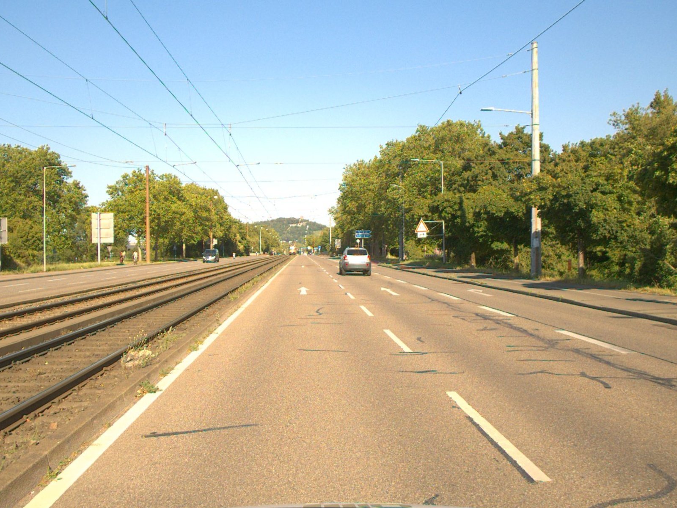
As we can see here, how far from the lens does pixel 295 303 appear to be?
19773 mm

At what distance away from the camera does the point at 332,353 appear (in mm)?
10386

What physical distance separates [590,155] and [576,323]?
205 feet

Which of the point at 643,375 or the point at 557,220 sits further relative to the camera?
the point at 557,220

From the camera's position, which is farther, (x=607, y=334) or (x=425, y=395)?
(x=607, y=334)

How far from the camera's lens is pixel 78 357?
35.0ft

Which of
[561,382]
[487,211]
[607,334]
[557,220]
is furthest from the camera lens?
[487,211]

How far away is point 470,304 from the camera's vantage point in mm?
19751

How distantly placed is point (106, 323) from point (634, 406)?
36.3 feet

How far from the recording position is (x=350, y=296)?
2322 centimetres

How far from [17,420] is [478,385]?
16.0 feet

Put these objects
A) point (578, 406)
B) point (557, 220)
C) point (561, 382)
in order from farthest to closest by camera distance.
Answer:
point (557, 220) > point (561, 382) > point (578, 406)

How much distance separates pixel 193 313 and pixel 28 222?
65764mm

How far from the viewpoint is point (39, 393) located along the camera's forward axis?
7880 millimetres

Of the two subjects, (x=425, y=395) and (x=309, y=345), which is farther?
(x=309, y=345)

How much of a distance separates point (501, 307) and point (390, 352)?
9.16 metres

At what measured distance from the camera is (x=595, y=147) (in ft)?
227

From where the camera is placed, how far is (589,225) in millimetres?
29000

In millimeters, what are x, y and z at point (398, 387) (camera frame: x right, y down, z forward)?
(675, 1447, 7767)

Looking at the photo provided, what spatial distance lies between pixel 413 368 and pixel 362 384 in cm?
128

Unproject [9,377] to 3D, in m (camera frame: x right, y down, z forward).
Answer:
(-4.41, 1.58, 9.05)

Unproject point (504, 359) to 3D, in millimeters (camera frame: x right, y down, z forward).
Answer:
(2371, 1434, 9837)

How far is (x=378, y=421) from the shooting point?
20.7ft
